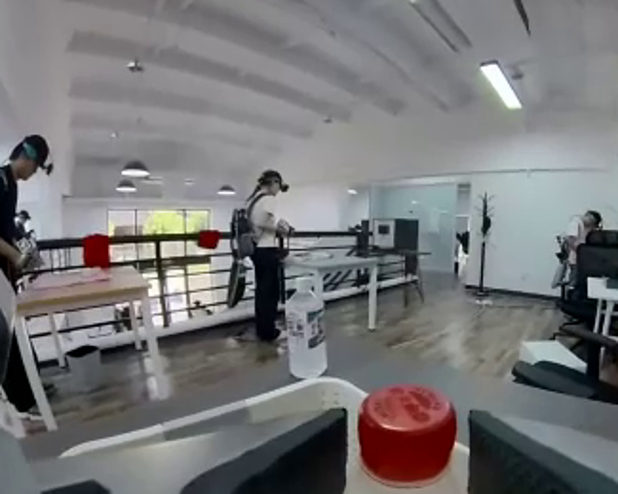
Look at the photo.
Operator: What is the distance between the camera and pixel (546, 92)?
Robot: 2.89 metres
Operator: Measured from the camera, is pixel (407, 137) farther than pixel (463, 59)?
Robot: yes
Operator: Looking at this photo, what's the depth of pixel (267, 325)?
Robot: 2.78 metres
